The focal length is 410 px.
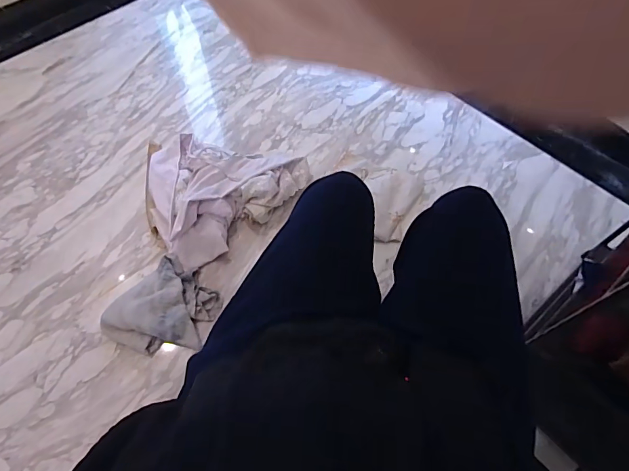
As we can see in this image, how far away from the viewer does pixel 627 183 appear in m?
1.367

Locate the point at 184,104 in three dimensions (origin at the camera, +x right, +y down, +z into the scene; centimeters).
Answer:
(-50.6, -50.7, 156.7)

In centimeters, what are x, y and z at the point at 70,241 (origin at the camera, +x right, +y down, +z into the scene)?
(-77.7, 2.1, 126.9)

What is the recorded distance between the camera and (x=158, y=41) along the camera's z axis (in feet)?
5.612

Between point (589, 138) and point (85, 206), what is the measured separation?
1.683 meters

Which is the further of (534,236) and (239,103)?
(239,103)

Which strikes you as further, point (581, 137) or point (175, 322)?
point (581, 137)

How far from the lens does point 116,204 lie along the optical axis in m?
1.317

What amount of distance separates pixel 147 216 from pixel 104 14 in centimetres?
111.9

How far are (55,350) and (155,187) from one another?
1.771ft

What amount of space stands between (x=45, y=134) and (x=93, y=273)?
0.633m

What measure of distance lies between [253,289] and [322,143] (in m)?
0.988

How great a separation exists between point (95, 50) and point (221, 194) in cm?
101.1

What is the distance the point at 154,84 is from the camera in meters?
1.605

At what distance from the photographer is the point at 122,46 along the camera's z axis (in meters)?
1.697

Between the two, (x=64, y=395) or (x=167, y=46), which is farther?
(x=167, y=46)

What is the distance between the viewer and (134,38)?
1.713 meters

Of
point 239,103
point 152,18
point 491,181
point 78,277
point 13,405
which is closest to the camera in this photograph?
point 13,405

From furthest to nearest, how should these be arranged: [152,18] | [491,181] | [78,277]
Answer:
[152,18]
[491,181]
[78,277]

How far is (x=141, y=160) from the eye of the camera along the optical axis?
1.397m

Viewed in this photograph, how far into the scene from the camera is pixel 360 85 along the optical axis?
1607 mm

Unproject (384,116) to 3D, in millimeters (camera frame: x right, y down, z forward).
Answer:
(257, -443, 1546)

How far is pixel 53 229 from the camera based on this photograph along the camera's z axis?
1292mm
